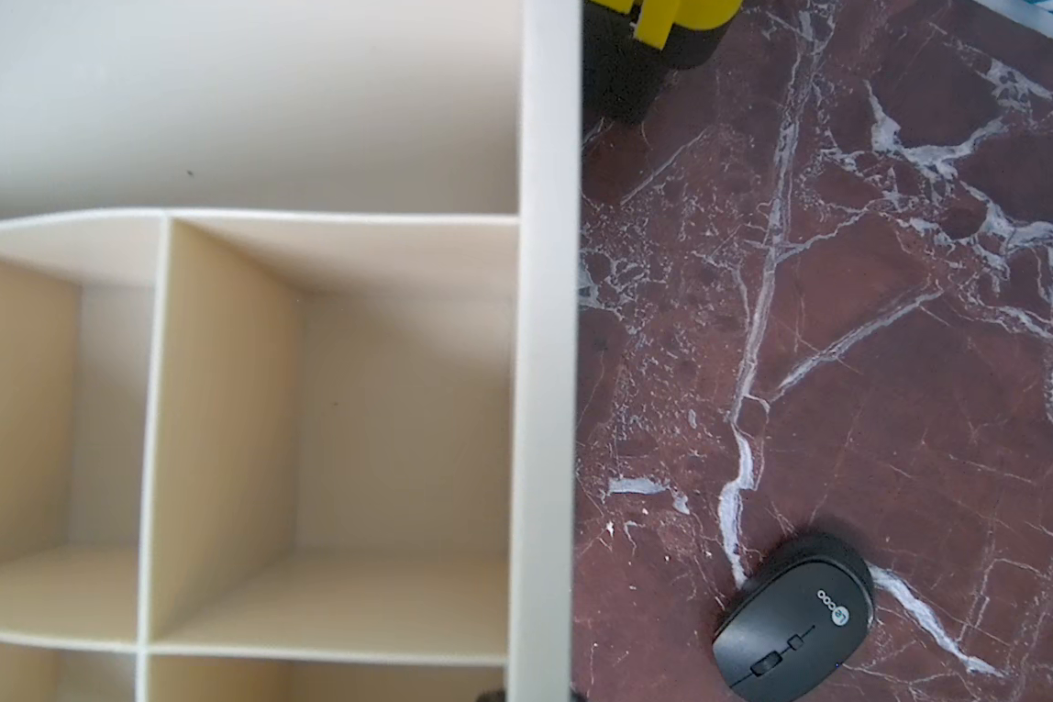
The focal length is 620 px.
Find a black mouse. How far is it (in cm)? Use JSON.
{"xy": [794, 629], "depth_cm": 33.5}
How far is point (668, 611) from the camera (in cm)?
36.1
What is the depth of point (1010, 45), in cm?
38.2
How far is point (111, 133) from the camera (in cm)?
13.3
